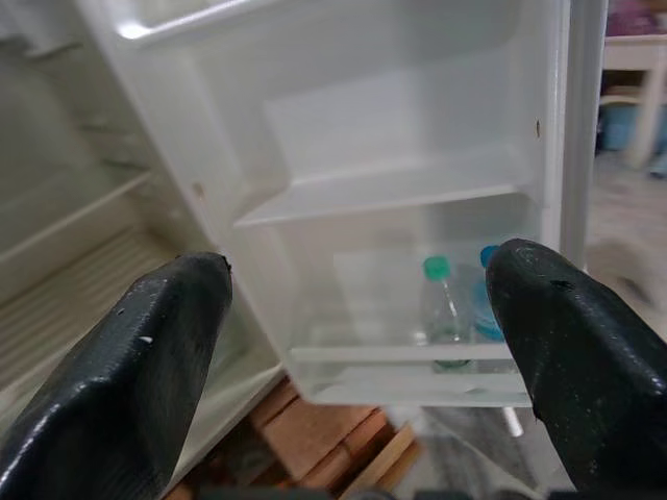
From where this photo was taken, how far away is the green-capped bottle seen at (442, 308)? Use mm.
Approximately 532 mm

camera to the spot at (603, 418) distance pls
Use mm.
Approximately 64 mm

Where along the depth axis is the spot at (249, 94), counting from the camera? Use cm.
Approximately 44.3 cm

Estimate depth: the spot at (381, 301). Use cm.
Approximately 61.0 cm

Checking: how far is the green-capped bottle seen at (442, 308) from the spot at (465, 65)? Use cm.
Approximately 28.4 cm

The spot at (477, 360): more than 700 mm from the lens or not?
Nope

